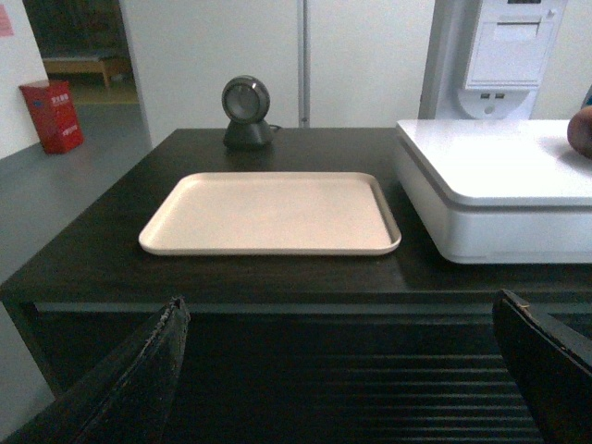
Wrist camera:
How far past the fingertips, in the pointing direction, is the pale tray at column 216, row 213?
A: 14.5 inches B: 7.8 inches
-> A
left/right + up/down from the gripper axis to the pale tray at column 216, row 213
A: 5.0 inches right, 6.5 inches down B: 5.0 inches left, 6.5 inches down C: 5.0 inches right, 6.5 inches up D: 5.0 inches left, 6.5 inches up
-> B
